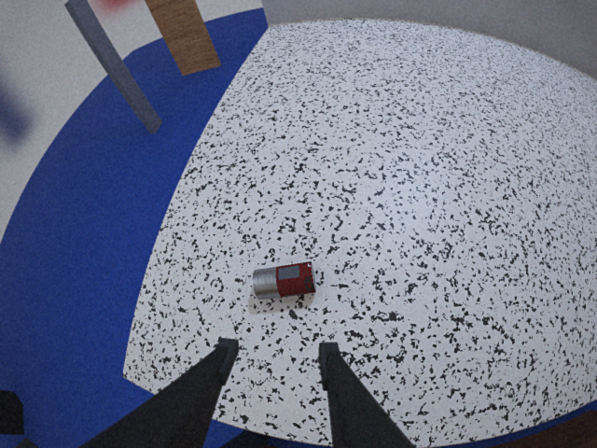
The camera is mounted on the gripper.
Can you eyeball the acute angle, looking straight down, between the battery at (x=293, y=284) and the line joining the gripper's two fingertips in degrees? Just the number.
7
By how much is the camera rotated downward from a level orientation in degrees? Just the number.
61
